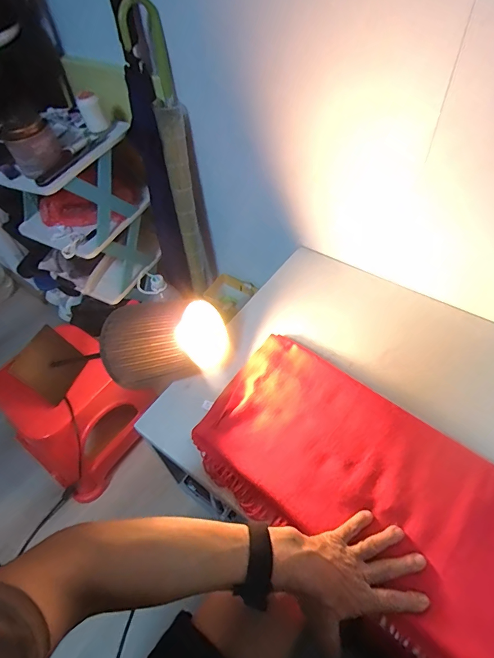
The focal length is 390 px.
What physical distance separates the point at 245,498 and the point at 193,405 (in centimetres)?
15.8

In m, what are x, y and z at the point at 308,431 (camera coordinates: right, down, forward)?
(0.087, 0.146, 0.563)

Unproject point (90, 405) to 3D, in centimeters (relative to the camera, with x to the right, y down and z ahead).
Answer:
(-32.6, 15.8, 80.7)

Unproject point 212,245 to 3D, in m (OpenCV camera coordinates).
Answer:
(-0.089, -0.216, 0.990)

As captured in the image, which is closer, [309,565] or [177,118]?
[309,565]

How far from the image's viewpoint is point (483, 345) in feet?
2.077

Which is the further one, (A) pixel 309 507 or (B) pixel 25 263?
(B) pixel 25 263

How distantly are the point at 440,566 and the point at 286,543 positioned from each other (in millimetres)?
204

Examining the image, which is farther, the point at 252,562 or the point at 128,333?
the point at 128,333

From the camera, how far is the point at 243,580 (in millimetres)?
362

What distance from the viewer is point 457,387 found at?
2.038 ft

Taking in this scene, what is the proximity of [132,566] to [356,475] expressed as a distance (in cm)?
31.3

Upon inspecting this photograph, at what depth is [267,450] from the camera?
549mm

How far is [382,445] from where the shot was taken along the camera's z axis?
54.3 cm

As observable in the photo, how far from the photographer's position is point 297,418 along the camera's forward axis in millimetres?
575

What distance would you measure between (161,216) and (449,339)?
0.662m

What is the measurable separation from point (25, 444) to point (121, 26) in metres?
0.780

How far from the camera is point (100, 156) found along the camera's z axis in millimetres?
728

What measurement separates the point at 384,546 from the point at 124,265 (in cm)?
72.8

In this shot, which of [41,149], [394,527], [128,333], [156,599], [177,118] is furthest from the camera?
[177,118]

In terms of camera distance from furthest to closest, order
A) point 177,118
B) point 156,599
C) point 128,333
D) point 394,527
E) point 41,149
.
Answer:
point 177,118, point 41,149, point 128,333, point 394,527, point 156,599

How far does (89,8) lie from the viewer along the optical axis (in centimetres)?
82.0

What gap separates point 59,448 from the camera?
2.557 ft
